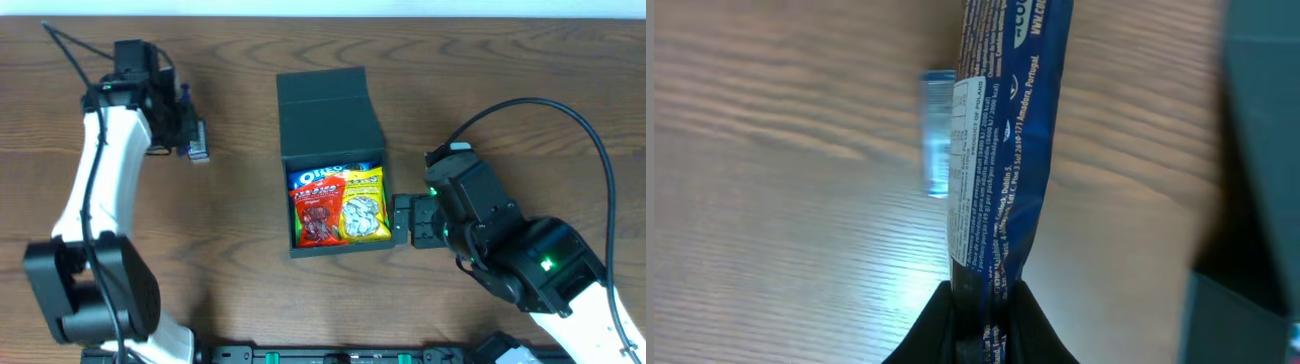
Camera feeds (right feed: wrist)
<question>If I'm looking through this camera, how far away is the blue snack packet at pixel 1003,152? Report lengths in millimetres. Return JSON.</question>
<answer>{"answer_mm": 73}</answer>
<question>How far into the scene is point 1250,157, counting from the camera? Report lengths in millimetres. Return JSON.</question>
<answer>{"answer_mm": 197}</answer>
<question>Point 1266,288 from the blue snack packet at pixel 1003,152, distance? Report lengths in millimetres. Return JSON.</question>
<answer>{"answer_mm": 224}</answer>
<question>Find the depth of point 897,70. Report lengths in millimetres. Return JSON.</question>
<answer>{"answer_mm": 217}</answer>
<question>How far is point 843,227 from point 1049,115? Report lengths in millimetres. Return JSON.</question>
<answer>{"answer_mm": 194}</answer>
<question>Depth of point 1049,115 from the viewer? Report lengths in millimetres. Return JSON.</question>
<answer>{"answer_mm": 77}</answer>
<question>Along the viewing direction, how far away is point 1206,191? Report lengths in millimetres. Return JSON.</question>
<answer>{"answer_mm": 239}</answer>
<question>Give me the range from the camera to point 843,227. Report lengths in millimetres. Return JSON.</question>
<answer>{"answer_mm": 229}</answer>
